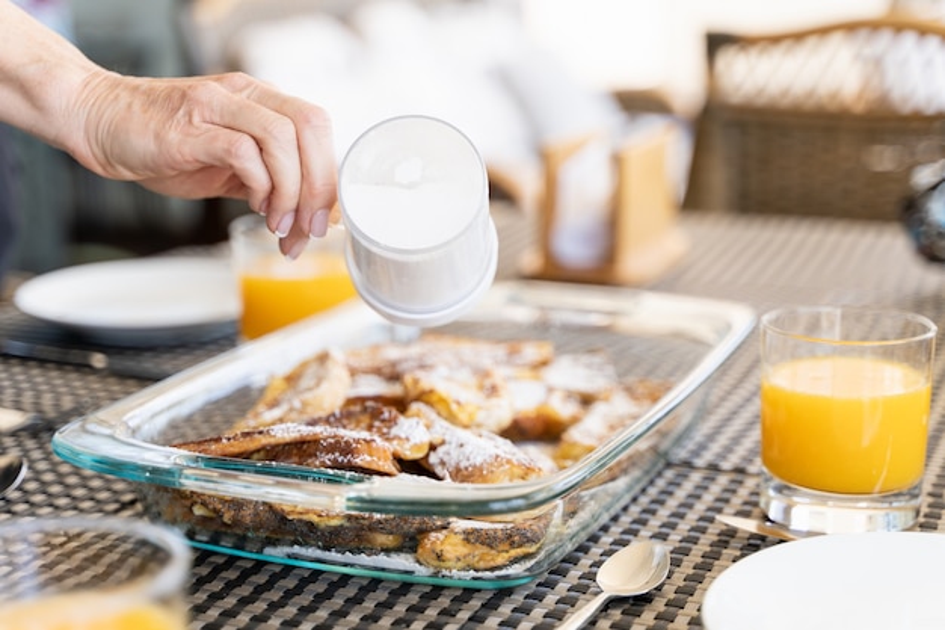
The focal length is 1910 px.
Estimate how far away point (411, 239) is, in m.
0.866
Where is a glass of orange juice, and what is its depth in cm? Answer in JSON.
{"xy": [844, 416], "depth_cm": 87.4}
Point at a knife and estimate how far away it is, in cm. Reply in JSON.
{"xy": [763, 528], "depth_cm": 87.4}
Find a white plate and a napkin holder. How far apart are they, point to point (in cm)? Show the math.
White plate: at (138, 299), depth: about 126.0 cm
Napkin holder: at (627, 213), depth: about 133.6 cm
Offset in the image plane: about 33.4 cm
Depth offset = 133.6 - 126.0 = 7.6 cm
Distance = sqrt(offset in the image plane^2 + depth offset^2) = sqrt(33.4^2 + 7.6^2) = 34.3 cm
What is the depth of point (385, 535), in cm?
80.9
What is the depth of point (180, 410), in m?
0.936
